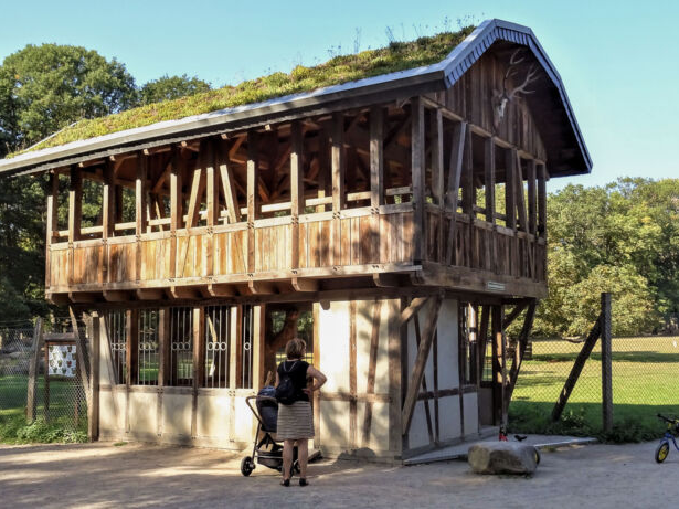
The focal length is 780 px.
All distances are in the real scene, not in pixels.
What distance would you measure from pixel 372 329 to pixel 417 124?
3.38m

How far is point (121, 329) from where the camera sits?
1643 cm

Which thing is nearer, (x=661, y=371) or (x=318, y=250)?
(x=318, y=250)

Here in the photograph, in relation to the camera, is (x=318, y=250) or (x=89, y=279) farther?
(x=89, y=279)

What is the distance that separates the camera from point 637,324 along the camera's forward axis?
39.8 m

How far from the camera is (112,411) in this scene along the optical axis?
1614 centimetres

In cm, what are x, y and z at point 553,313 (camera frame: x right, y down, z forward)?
(1079, 295, 3903)

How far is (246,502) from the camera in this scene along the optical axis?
372 inches

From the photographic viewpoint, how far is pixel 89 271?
15.8 metres

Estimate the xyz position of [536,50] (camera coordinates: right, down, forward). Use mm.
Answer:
(3680, -3825, 14514)

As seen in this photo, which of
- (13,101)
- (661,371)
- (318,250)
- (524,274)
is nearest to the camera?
(318,250)

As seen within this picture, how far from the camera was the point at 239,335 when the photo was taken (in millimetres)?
14418

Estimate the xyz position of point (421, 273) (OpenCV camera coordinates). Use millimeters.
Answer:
(1178, 270, 11209)

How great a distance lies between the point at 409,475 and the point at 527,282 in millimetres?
5499

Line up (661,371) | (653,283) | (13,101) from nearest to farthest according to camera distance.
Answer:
1. (661,371)
2. (13,101)
3. (653,283)

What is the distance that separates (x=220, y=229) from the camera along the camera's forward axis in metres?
13.9

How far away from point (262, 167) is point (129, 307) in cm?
403

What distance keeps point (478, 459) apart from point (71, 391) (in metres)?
9.95

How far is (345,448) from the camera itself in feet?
41.8

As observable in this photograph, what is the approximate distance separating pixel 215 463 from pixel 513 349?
684 cm

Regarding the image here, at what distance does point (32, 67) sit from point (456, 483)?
41276 mm

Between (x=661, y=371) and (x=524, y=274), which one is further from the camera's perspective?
(x=661, y=371)

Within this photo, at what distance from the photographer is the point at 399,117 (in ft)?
45.7
